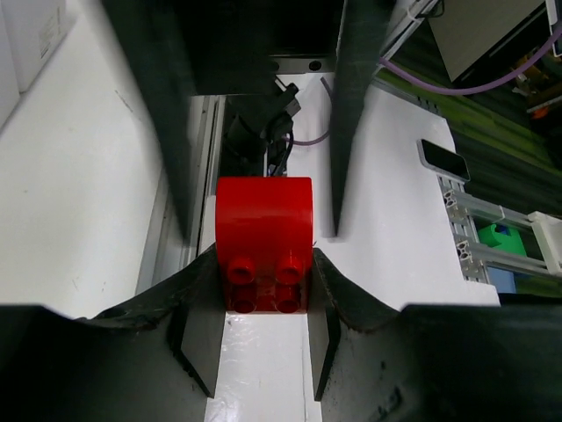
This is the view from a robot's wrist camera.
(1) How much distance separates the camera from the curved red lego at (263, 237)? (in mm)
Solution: approximately 115 mm
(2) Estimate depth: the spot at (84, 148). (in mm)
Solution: approximately 435 mm
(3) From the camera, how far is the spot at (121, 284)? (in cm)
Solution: approximately 38.5 cm
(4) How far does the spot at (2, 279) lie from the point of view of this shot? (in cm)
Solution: approximately 33.7 cm
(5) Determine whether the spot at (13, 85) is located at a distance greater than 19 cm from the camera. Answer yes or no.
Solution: yes
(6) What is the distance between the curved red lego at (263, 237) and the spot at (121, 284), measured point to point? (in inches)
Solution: approximately 12.9 in
